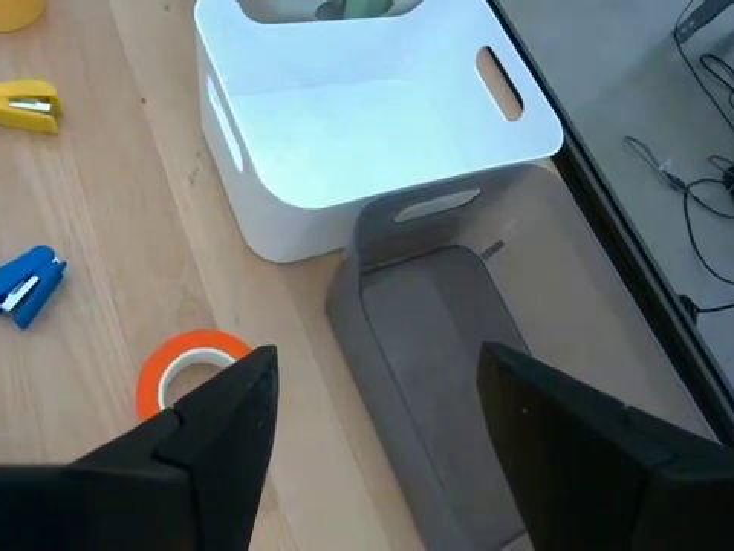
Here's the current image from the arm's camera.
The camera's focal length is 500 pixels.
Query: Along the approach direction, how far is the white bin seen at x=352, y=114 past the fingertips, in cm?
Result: About 28.1 cm.
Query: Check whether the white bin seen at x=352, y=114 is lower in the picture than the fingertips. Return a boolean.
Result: False.
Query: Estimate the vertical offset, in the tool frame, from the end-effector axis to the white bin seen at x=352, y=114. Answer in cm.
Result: 4.2 cm up.
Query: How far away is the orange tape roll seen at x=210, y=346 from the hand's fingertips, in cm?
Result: About 15.3 cm.
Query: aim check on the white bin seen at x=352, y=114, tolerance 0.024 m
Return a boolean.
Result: False
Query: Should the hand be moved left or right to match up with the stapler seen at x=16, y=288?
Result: Left.
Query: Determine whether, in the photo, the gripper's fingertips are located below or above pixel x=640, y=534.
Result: Above.
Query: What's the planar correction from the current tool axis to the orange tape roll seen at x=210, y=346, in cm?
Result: 7.0 cm left, 6.2 cm down.
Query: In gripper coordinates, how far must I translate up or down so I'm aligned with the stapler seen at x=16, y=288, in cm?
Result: 3.2 cm down.
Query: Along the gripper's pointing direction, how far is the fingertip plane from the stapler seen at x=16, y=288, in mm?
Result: About 125 mm.
